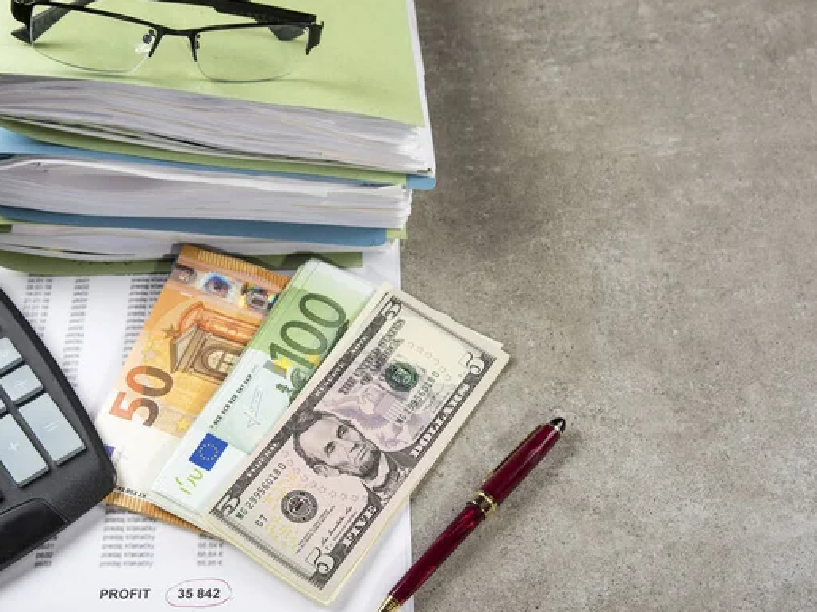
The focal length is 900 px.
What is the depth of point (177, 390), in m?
0.632
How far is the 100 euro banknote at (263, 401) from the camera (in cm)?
62.1
